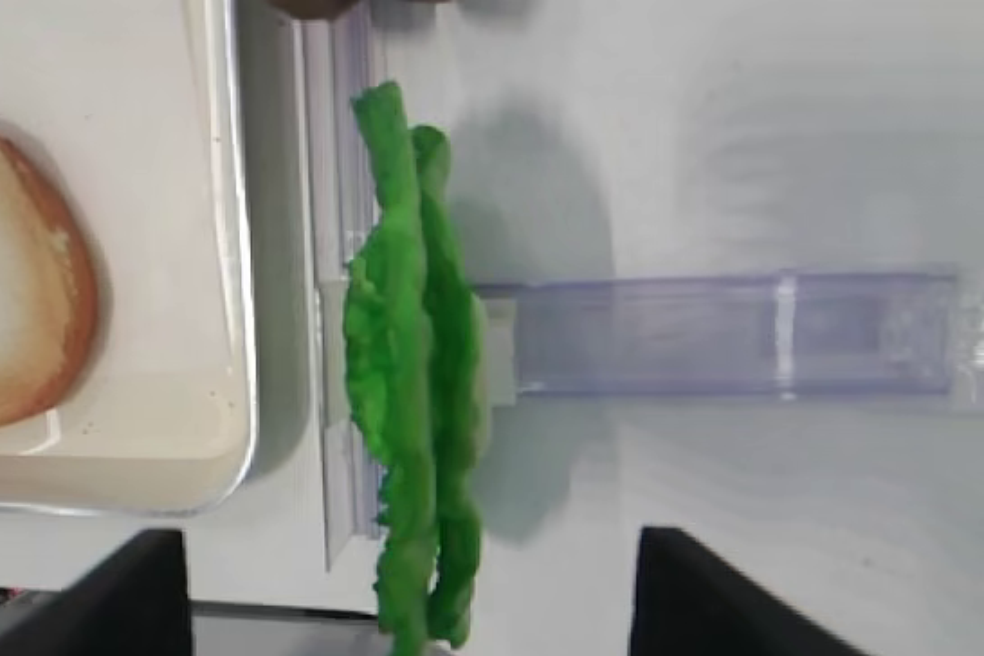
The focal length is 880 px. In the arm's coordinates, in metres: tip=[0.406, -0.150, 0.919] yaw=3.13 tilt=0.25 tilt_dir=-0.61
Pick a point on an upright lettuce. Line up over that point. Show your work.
Upright lettuce: at (419, 370)
Spot straight below the gripper: (438, 525)
Offset right in the picture ≈ -0.003 m
Offset up in the picture ≈ 0.027 m
Picture right, in the arm's axes = (cos(yaw), sin(yaw)) = (cos(3.13), sin(3.13)) = (-1.000, 0.012)
Picture up, in the arm's axes = (-sin(yaw), cos(yaw)) = (-0.012, -1.000)
Move = offset right × picture right + offset up × picture up = -0.003 × (-1.000, 0.012) + 0.027 × (-0.012, -1.000) = (0.003, -0.027) m
Goal = tip + move = (0.406, -0.150) + (0.003, -0.027) = (0.409, -0.177) m
Distance to move = √(0.003² + (-0.027)²) = 0.027 m
Already lined up (within 0.02 m)? 0.027 ≥ 0.02, so no
